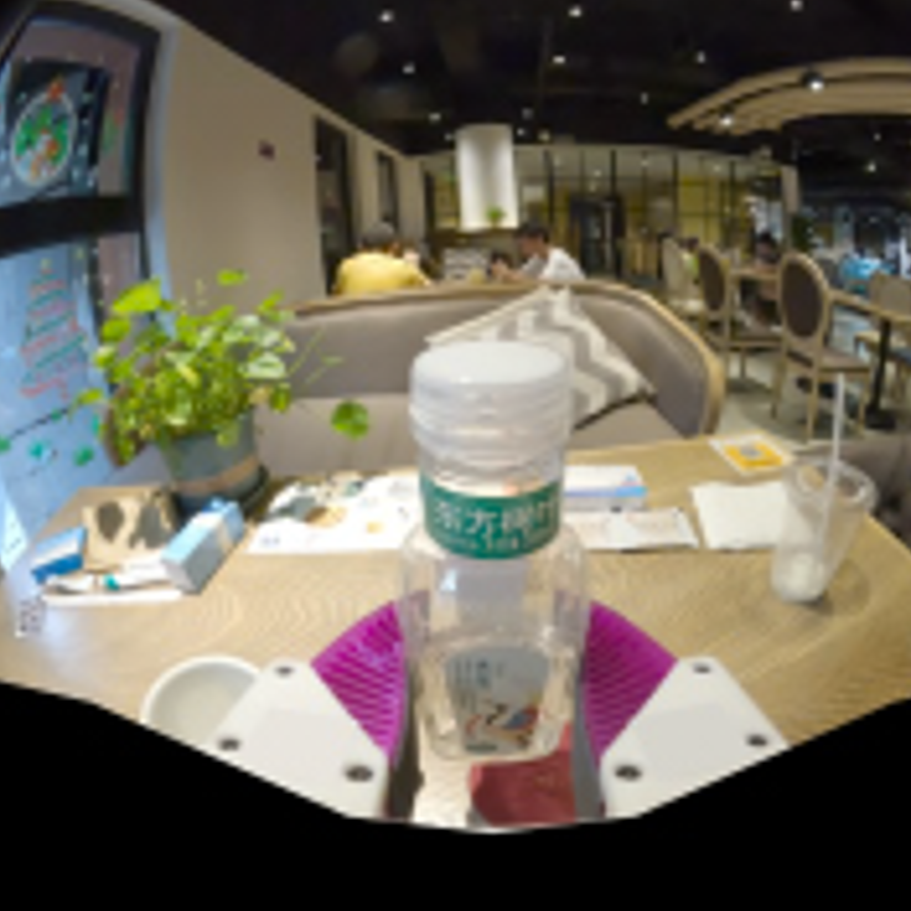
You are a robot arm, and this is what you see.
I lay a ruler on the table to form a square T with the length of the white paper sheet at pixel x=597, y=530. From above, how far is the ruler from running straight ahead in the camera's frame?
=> 13°
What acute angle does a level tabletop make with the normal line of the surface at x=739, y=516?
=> 90°
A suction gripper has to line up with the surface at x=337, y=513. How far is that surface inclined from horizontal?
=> 1°
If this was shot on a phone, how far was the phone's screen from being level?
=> 62°
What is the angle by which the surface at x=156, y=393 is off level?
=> 54°
